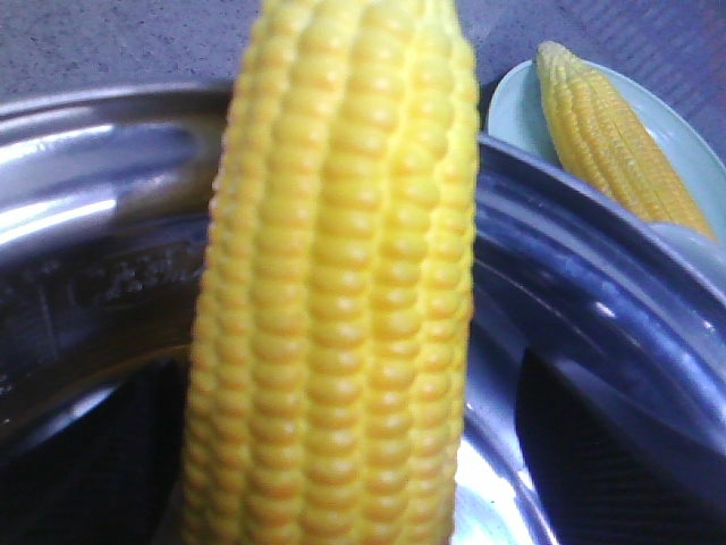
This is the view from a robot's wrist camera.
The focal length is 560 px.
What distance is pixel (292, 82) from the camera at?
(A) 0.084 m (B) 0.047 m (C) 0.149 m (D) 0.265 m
A
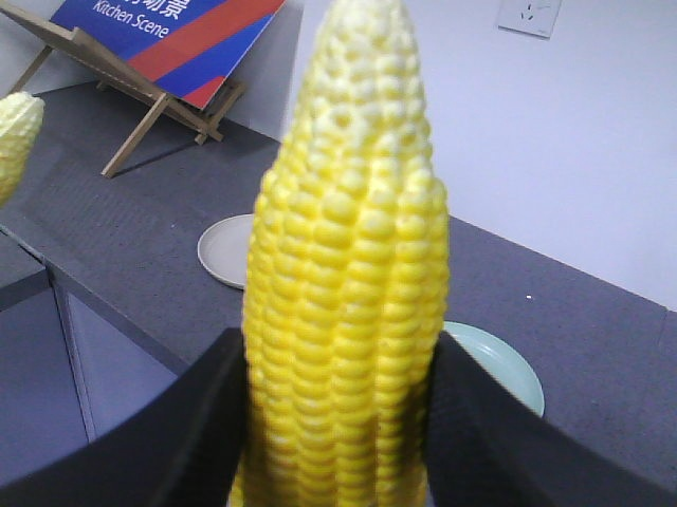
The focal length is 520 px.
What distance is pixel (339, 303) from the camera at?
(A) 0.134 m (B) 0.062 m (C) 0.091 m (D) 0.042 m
C
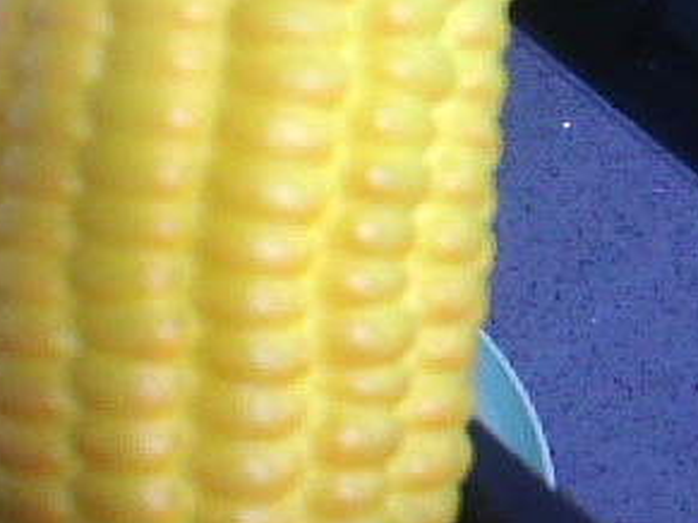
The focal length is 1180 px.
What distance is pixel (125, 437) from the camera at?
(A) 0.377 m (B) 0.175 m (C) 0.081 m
C
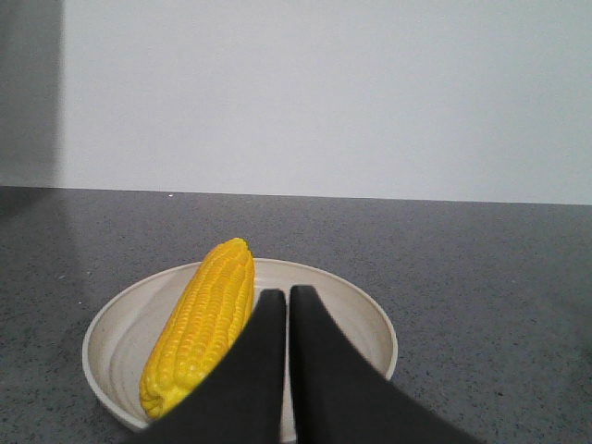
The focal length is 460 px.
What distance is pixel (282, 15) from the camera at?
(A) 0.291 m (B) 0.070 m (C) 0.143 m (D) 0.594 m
D
